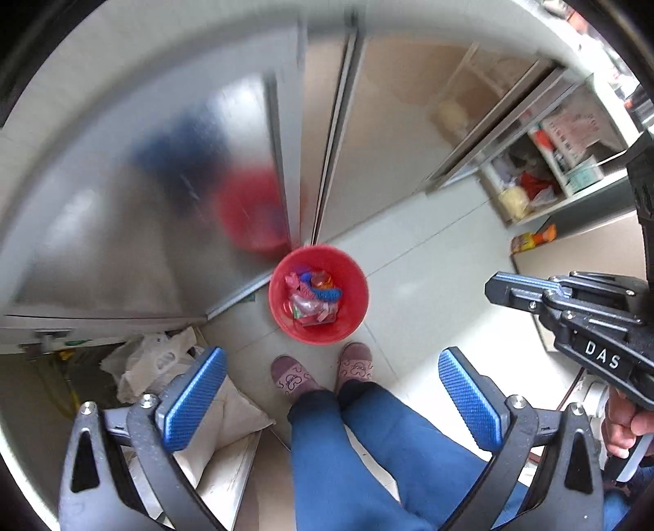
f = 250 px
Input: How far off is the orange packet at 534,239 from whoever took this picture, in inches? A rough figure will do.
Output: roughly 29 inches
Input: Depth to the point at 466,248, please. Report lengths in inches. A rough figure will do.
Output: roughly 33 inches
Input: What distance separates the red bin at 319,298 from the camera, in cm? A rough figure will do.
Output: roughly 68 centimeters
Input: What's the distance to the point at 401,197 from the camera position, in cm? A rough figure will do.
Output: roughly 73 centimeters
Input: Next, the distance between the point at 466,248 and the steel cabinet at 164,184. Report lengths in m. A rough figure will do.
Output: roughly 0.94 meters
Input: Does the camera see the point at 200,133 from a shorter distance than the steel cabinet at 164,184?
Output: yes
